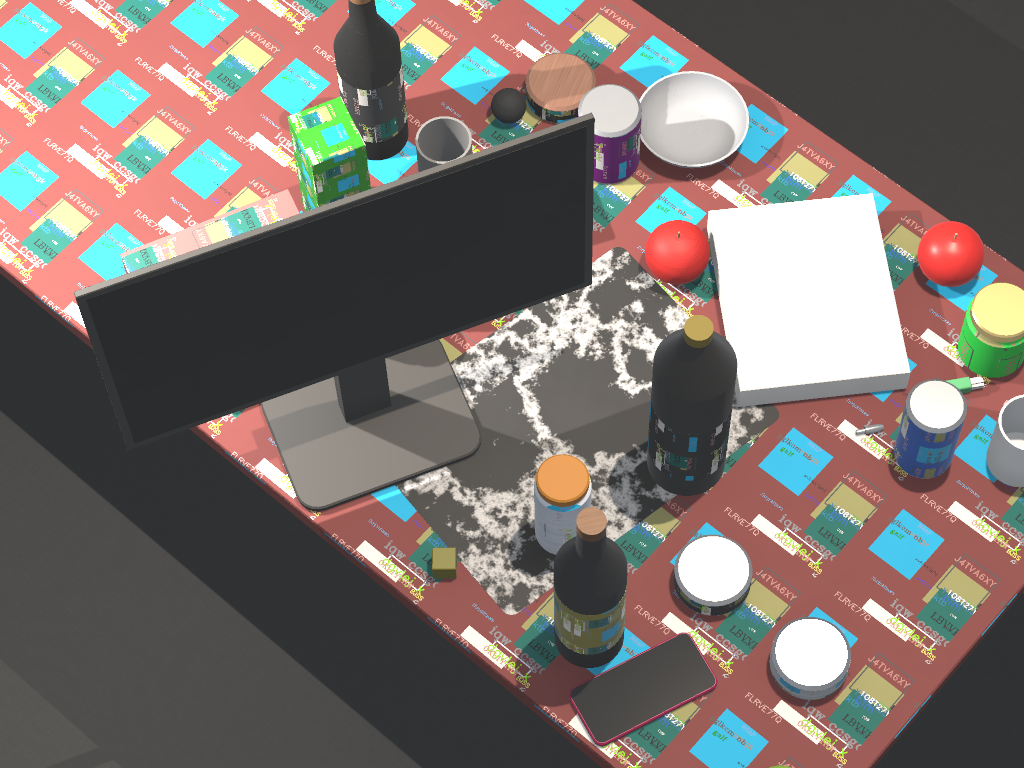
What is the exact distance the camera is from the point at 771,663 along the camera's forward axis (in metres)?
2.741

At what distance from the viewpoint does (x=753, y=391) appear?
9.434ft

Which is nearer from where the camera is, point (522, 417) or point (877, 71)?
point (522, 417)

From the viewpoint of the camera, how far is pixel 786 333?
290.4 cm

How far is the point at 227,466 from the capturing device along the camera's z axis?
12.152ft

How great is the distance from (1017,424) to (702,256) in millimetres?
404

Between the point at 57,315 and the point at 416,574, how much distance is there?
54.4 centimetres

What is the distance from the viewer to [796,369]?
2882mm

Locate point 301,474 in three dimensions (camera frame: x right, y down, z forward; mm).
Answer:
(-236, 102, 2866)

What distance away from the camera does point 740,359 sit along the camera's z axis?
2889 mm

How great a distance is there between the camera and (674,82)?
308.4 centimetres

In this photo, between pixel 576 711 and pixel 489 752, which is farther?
pixel 489 752

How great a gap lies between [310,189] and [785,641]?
0.746m

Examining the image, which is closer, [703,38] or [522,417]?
[522,417]

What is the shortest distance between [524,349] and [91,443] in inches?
39.71

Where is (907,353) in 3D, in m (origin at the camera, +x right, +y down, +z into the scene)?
(0.455, -0.035, 2.935)

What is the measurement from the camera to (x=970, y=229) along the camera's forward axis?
2938 millimetres
